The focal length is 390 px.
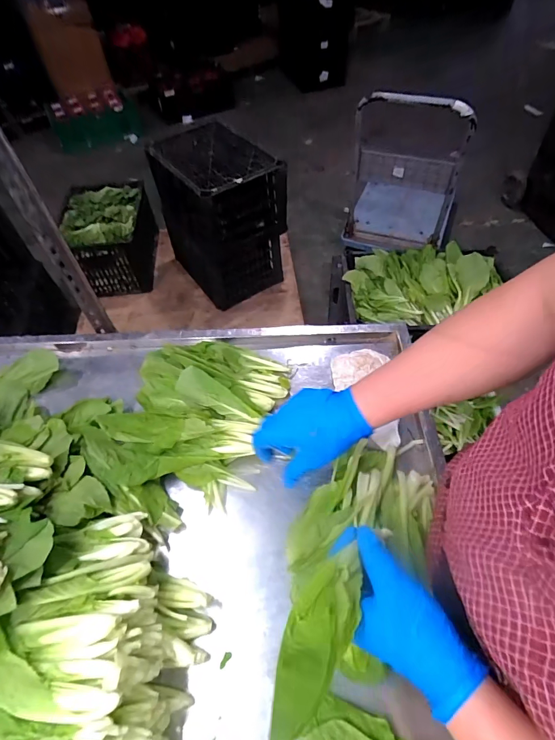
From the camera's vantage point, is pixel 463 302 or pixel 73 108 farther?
pixel 73 108

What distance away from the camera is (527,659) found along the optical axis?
0.731 feet

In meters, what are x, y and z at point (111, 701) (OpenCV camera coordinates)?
(-0.134, 0.268, 0.311)

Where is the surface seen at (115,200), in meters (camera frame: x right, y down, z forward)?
(-0.619, -0.648, 1.475)

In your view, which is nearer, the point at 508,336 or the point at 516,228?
the point at 508,336

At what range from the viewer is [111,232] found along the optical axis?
1.39 meters

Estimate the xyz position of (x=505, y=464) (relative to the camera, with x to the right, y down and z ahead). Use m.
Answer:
(0.183, 0.076, 0.310)

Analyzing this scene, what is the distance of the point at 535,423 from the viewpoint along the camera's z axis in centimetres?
27.5

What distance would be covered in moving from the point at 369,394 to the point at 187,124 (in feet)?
8.08

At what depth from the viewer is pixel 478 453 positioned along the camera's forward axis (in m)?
0.35

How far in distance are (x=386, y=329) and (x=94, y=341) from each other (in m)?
0.50

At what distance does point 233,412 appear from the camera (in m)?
0.55

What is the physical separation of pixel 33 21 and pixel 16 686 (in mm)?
2633

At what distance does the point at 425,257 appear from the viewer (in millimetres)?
1013

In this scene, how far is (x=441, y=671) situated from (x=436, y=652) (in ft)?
0.04

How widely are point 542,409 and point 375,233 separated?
1.57 metres

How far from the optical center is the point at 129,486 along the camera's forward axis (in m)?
0.50

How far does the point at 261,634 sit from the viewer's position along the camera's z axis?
445 mm

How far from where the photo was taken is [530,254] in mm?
1819

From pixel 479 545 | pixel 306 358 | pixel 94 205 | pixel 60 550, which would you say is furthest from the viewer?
pixel 94 205

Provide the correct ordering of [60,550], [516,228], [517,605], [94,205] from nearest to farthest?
1. [517,605]
2. [60,550]
3. [94,205]
4. [516,228]

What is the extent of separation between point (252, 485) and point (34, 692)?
29.1 centimetres

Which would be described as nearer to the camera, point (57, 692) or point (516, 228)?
point (57, 692)
